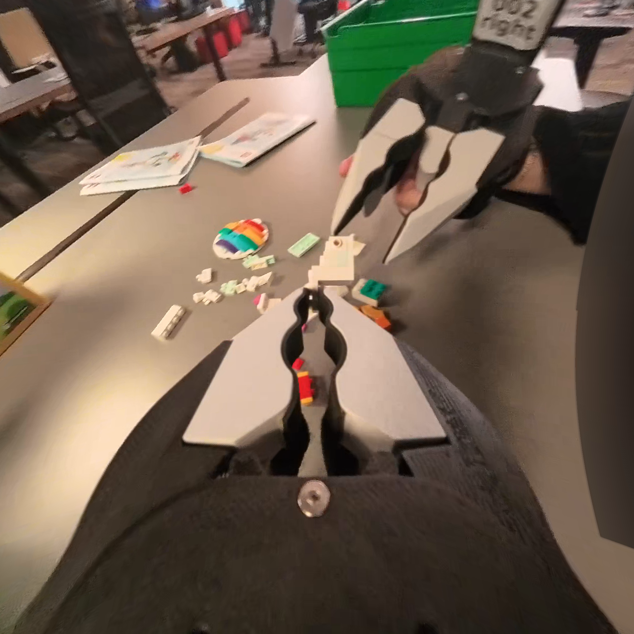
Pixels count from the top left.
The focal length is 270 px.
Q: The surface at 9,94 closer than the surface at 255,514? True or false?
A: False.
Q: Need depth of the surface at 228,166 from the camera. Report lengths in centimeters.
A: 42.0 centimeters.
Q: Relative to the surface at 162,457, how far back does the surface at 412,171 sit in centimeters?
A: 15.1 centimeters.
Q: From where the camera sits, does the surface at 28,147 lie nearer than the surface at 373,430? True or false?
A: False.
